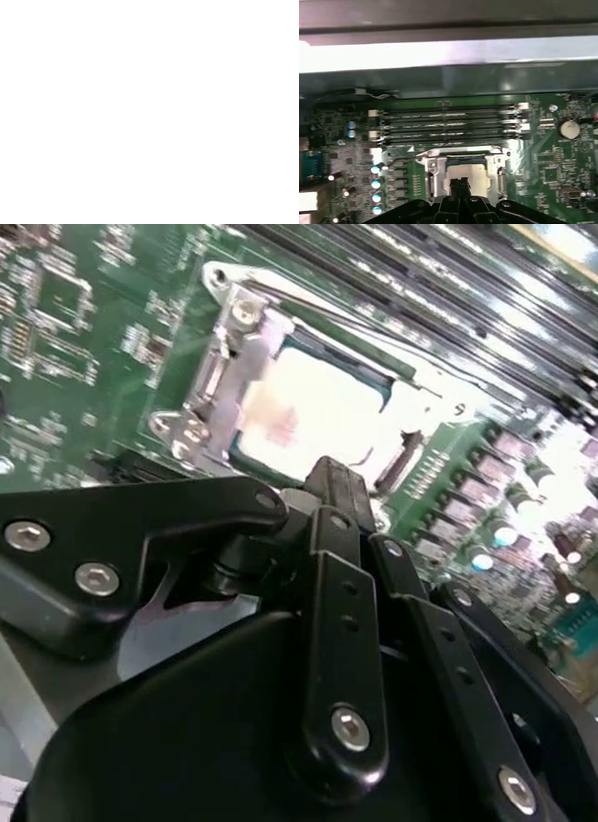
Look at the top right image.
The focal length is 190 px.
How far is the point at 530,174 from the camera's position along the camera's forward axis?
19.7 cm

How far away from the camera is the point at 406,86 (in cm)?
14.7

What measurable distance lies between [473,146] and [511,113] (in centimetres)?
5.3

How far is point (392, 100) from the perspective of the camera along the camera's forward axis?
19.5 cm

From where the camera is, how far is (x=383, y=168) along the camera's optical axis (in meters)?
0.193

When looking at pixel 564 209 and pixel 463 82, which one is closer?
pixel 463 82

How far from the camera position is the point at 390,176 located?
0.632ft

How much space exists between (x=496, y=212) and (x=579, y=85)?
142 mm

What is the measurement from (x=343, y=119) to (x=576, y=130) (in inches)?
9.70

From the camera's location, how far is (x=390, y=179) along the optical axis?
19.3 cm

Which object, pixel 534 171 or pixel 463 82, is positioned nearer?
pixel 463 82

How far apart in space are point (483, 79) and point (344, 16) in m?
0.094

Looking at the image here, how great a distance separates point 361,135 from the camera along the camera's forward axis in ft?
0.637

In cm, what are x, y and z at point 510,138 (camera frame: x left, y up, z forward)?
(-6.7, -2.6, 19.6)

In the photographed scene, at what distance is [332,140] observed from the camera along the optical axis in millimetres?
194

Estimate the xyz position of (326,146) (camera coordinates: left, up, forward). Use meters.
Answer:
(0.128, -0.035, 0.193)

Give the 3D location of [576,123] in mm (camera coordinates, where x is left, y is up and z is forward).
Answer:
(-136, -10, 194)

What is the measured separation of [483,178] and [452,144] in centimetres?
4.6

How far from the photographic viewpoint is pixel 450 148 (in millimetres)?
194

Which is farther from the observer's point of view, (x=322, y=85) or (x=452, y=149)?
(x=452, y=149)

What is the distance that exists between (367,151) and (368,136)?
16mm
